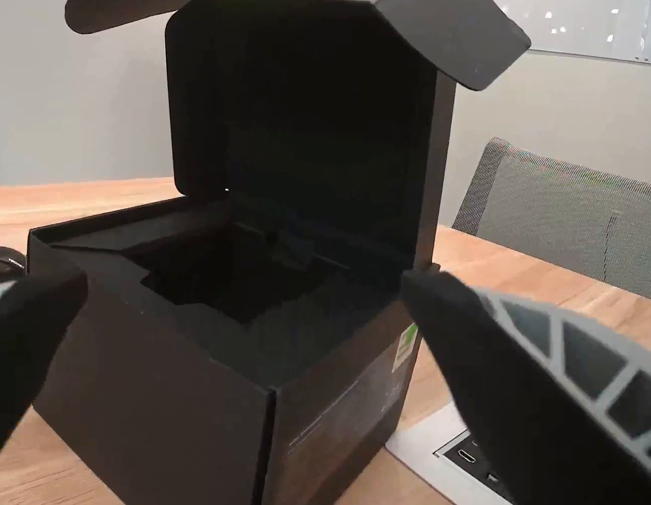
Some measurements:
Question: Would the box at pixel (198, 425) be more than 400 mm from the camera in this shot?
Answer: no

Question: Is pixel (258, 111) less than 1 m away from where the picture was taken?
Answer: yes

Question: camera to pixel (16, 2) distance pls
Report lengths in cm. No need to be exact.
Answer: 161

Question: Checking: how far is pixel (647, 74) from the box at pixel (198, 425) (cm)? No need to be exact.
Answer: 263

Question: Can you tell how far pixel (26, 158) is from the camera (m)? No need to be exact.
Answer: 1.90

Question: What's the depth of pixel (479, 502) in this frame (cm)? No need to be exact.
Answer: 38

